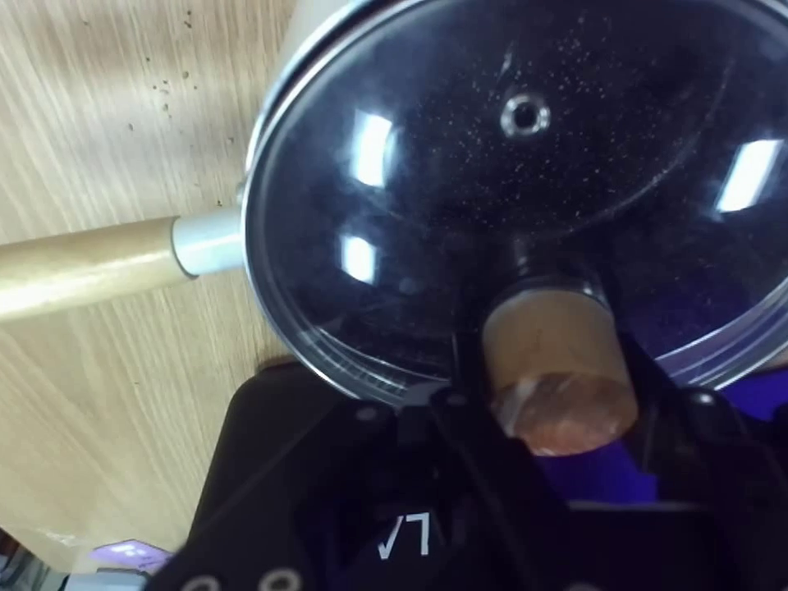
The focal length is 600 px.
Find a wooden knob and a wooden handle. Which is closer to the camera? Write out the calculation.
Wooden knob: pixel (564, 395), depth ≈ 14.1 cm
Wooden handle: pixel (31, 277), depth ≈ 20.6 cm
Compare the depths: 14.1 < 20.6
Closer: wooden knob
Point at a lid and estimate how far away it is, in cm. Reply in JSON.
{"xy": [633, 136], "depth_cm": 14.4}
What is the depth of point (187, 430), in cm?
47.8
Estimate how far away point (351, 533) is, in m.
0.114
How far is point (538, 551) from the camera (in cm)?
7.5
